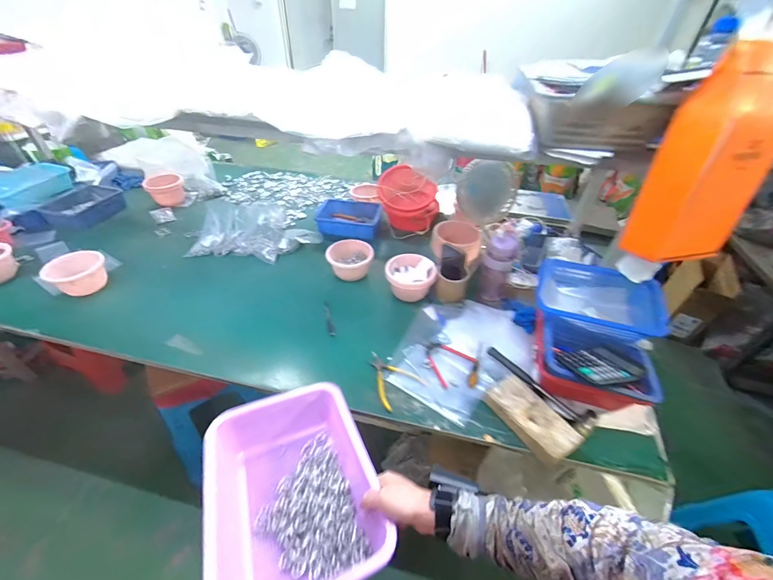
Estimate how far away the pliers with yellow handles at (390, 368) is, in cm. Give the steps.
Edges: (372, 351), (391, 412)
Real span across the view ≈ 15.8 cm
Apparent span = √((391 - 372)² + (412 - 351)²) = 64 px
Focal length ≈ 330 px
Distance from the camera = focal length · real span / apparent span = 330 · 15.8 / 64 = 81.5 cm
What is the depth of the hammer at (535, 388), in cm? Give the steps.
Edges: (486, 353), (594, 421)
Real span across the view ≈ 31.3 cm
Apparent span = √((594 - 486)² + (421 - 353)²) = 128 px
Distance from the camera = focal length · real span / apparent span = 330 · 31.3 / 128 = 80.7 cm
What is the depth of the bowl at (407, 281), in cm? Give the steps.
Edges: (384, 274), (437, 274)
Real span across the view ≈ 16.3 cm
Apparent span = 437 - 384 = 53 px
Distance from the camera = focal length · real span / apparent span = 330 · 16.3 / 53 = 101.5 cm
